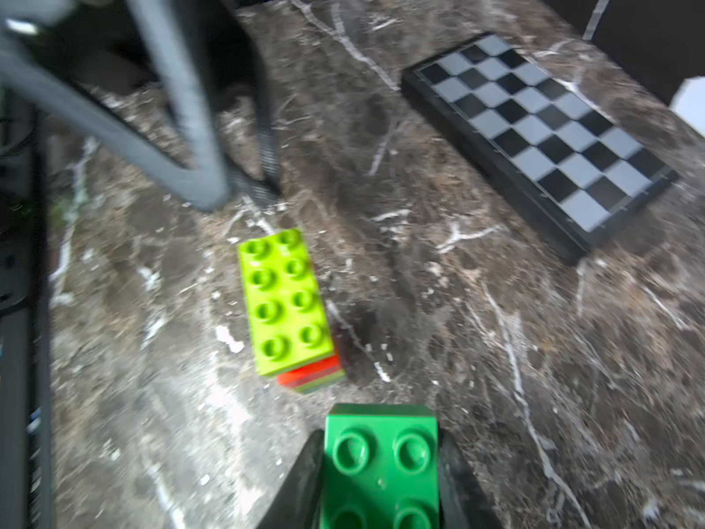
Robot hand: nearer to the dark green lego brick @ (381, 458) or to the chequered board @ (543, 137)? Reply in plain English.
The dark green lego brick is the closer one.
